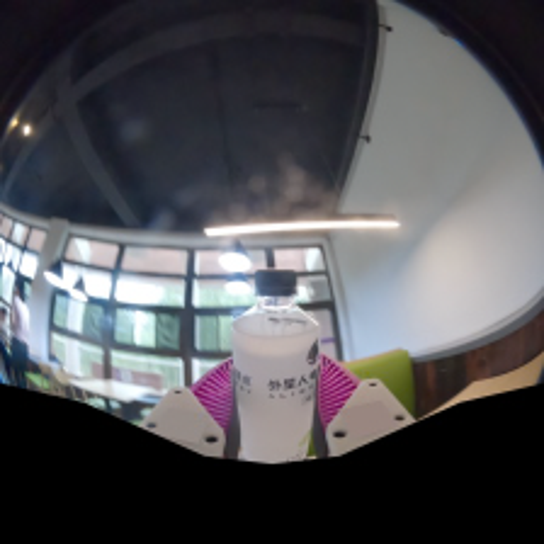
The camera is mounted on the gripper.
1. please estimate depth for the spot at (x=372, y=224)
123.6 cm.
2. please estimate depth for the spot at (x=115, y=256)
284.2 cm.
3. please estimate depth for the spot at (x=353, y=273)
268.1 cm.
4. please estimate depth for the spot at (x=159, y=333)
267.2 cm.
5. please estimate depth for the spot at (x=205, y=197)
283.6 cm.
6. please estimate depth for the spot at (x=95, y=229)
257.7 cm.
